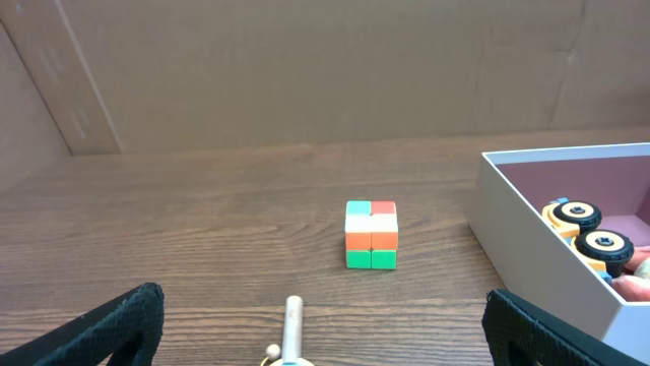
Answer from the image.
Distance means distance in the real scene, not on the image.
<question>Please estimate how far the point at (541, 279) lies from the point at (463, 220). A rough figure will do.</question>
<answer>0.15 m</answer>
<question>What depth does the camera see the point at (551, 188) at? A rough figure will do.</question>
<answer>0.35 m</answer>
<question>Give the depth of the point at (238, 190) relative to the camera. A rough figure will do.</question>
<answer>0.48 m</answer>
